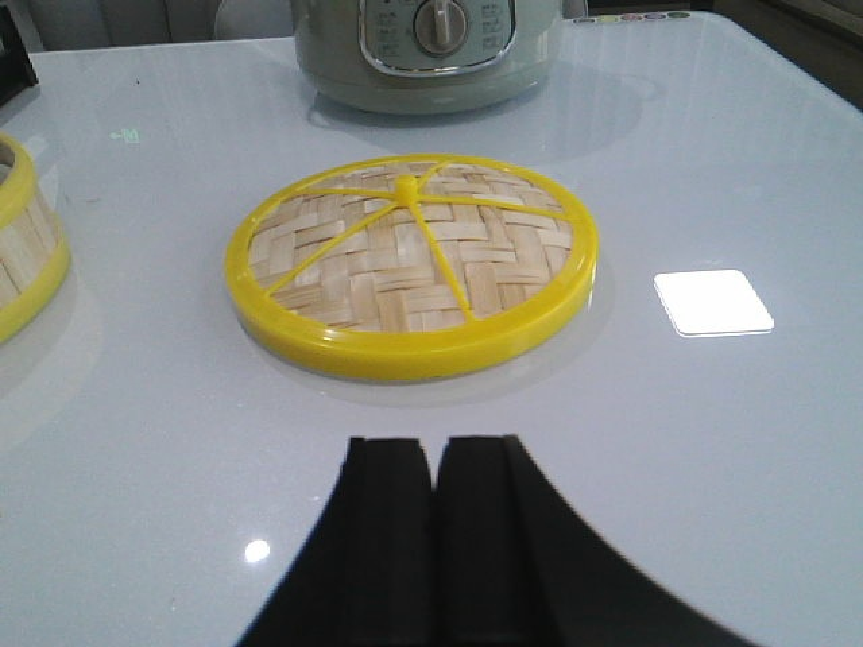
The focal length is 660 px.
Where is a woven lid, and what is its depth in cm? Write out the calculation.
Pixel: (411, 262)
Opposite edges: (225, 268), (596, 268)
Apparent size = 596 - 225 = 371 px
Real size ≈ 21.0 cm
Depth = focal length · real size / apparent size = 660 · 21.0 / 371 = 37.4 cm
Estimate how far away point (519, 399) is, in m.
0.317
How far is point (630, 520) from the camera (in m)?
0.262
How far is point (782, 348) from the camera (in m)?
0.336
